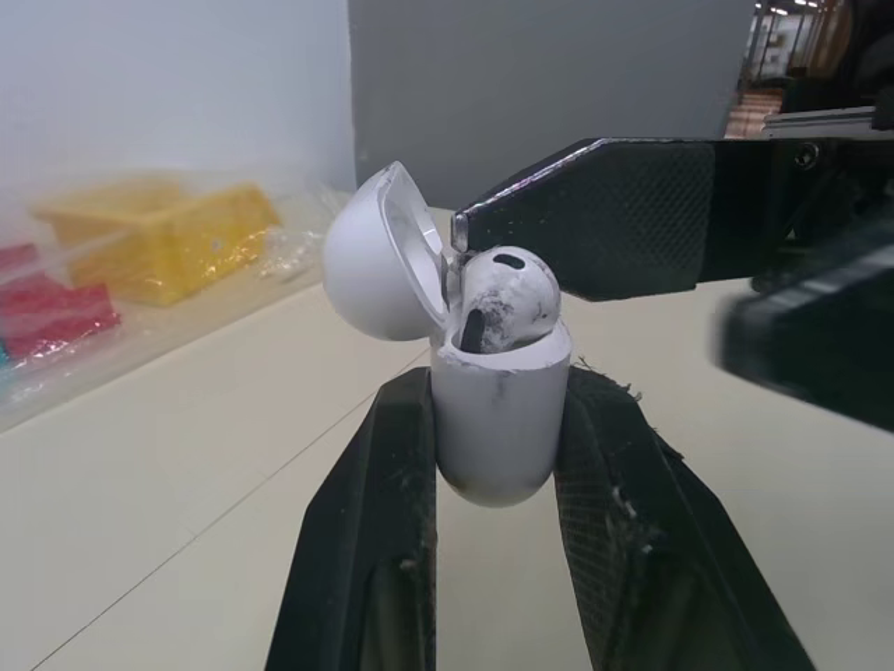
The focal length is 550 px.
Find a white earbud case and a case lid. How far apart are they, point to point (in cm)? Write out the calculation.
White earbud case: at (502, 421), depth ≈ 7.3 cm
Case lid: at (380, 252), depth ≈ 7.0 cm
Gap in the image plane ≈ 2.7 cm
Depth gap = 7.3 - 7.0 = 0.3 cm
Distance = √(gap in the image plane² + depth gap²) = √(2.7² + 0.3²) = 2.7 cm
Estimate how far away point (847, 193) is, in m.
0.097
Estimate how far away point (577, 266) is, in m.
0.091
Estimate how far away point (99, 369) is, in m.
0.373
